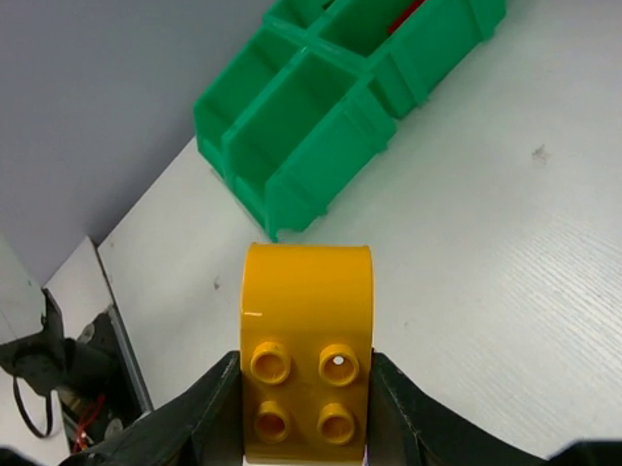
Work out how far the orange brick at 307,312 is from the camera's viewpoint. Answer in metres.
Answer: 0.124
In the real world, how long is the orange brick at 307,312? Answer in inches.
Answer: 2.2
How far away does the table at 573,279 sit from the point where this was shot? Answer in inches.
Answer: 14.3
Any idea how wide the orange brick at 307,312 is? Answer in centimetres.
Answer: 3.1
